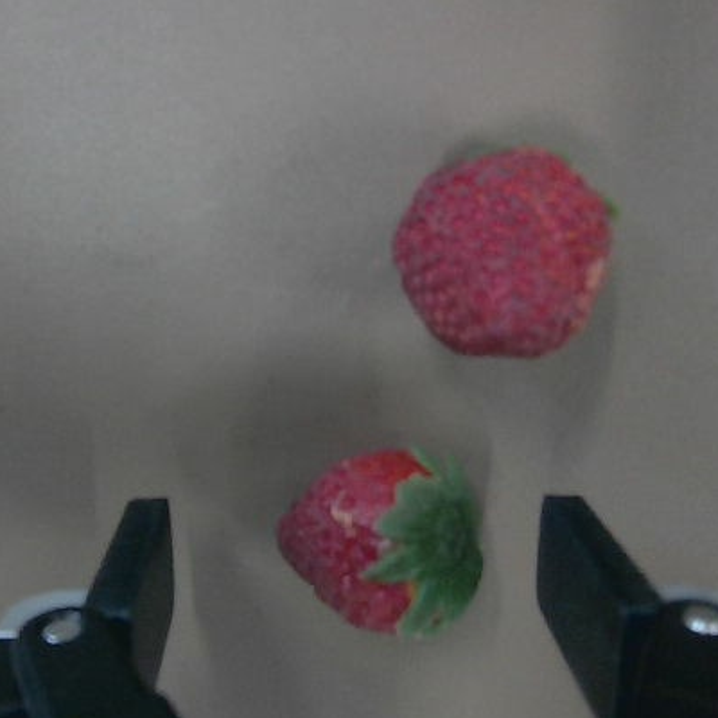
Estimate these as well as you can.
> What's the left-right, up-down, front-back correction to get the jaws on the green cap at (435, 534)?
right by 0.011 m, up by 0.012 m, back by 0.023 m
